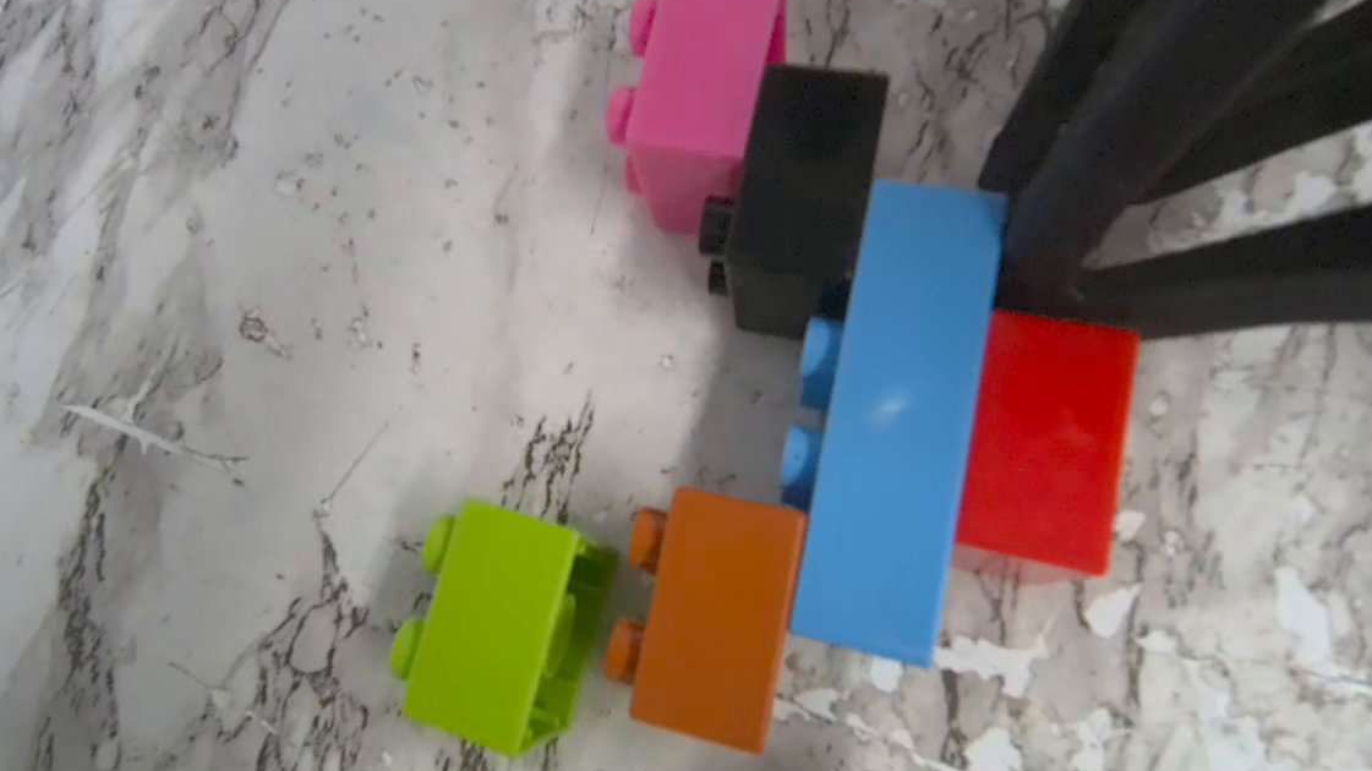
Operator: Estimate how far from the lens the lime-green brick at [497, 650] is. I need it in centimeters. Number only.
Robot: 12.2
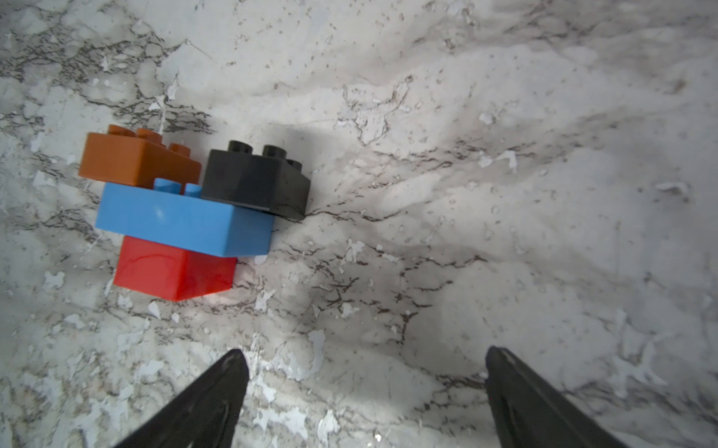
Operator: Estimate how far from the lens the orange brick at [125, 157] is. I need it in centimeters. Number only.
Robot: 10.7
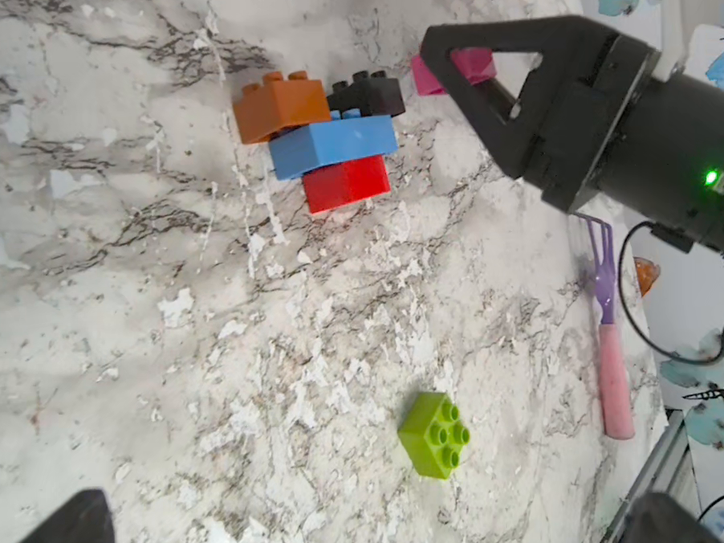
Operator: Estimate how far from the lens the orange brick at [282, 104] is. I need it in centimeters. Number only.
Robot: 24.0
